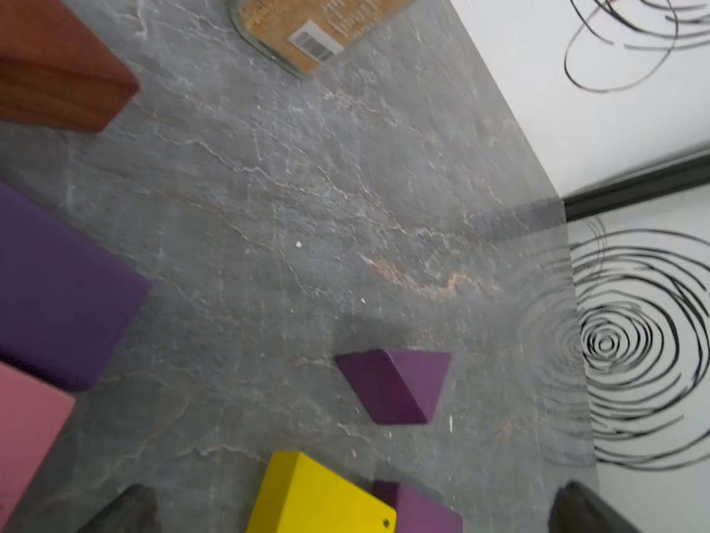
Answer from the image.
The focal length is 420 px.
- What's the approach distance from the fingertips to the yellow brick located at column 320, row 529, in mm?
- about 27 millimetres
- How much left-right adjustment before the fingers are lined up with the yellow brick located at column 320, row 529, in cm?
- left by 1.1 centimetres
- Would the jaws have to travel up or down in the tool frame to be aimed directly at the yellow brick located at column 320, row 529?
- down
